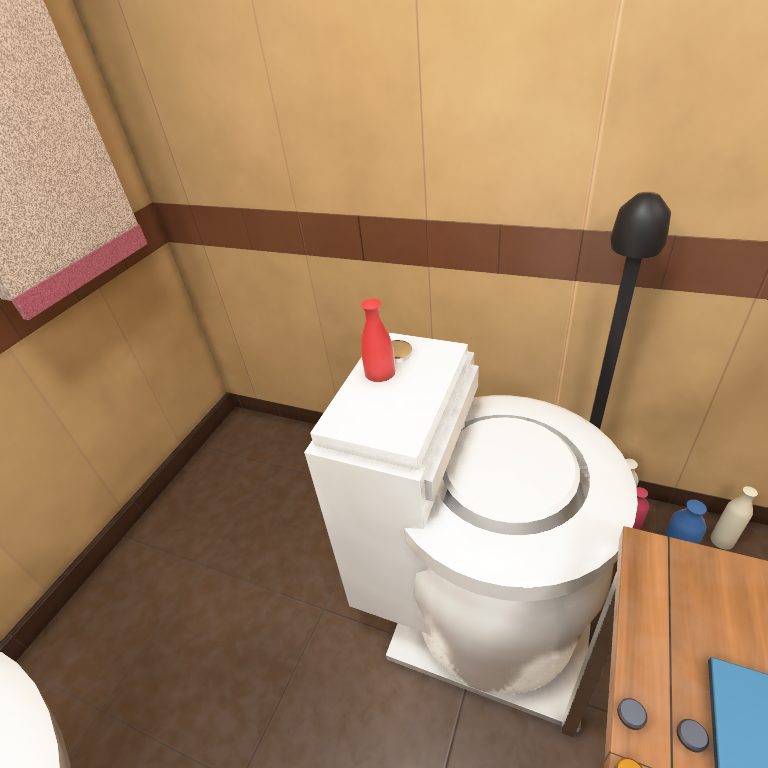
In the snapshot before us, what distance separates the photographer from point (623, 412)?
1.54 m

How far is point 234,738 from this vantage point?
1.30m

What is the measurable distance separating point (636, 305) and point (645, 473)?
0.63m

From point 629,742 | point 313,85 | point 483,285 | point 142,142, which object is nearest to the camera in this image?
point 629,742

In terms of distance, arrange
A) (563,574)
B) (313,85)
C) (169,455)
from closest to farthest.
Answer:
(563,574) < (313,85) < (169,455)

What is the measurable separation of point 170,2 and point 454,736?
6.351 ft

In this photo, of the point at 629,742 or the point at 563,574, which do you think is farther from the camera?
the point at 563,574

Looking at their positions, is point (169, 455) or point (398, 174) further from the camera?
point (169, 455)

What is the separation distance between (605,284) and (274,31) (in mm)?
1014

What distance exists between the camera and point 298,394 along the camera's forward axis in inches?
81.42

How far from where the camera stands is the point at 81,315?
60.52 inches

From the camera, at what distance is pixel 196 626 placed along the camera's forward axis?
5.035 ft

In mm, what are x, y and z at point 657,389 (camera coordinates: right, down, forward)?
(770, 15, 1445)

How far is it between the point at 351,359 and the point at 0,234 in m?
1.04

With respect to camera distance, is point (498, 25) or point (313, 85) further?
point (313, 85)

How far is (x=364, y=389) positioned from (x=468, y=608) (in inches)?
18.96

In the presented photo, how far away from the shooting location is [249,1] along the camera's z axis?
119.8 cm

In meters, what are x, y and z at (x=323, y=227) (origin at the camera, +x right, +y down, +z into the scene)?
(-0.179, -0.462, 1.516)

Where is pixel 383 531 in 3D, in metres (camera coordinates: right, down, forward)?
(-0.001, 0.299, 1.040)

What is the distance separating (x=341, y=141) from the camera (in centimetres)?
133.0

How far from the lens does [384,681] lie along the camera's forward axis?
1.37 metres

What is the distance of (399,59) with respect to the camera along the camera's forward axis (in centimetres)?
115.8

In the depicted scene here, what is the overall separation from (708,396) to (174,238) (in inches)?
68.28
